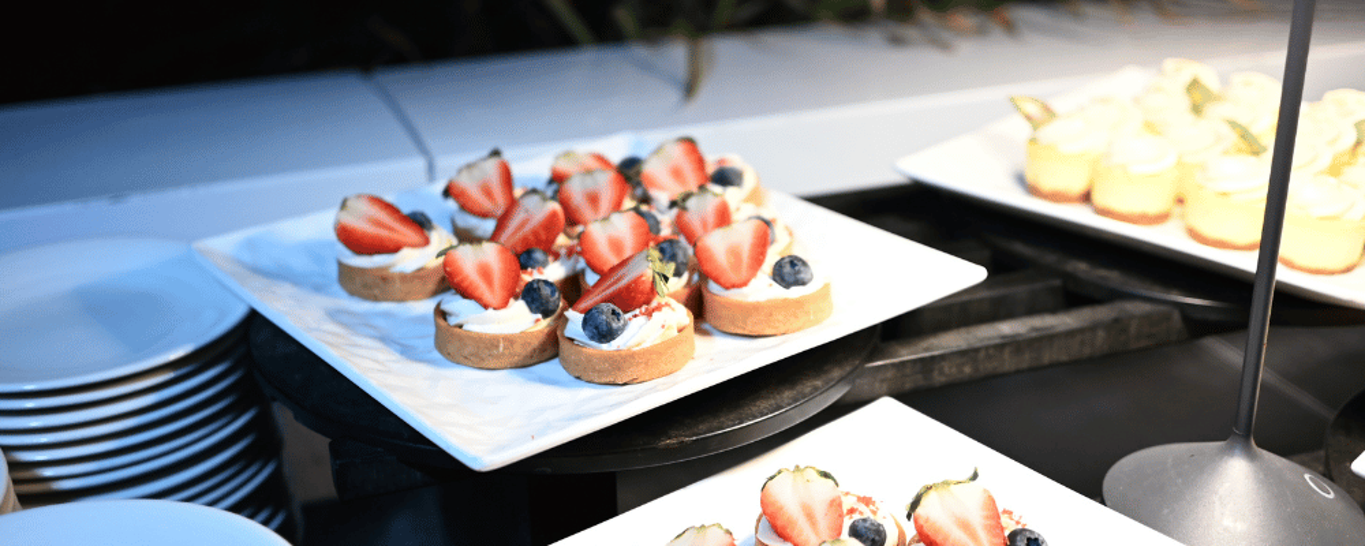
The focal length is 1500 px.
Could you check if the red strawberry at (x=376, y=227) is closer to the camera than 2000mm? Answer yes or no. Yes.
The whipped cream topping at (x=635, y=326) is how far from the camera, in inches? Depth: 27.3in.
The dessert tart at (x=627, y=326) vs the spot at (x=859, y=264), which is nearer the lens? The dessert tart at (x=627, y=326) is closest.
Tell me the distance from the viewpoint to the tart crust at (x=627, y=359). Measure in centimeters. The camera is 68.4cm from the tart crust at (x=627, y=359).
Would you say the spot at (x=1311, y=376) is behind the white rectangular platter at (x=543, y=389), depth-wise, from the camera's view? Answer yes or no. Yes.
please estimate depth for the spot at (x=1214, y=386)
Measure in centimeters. 80.8cm, roughly.
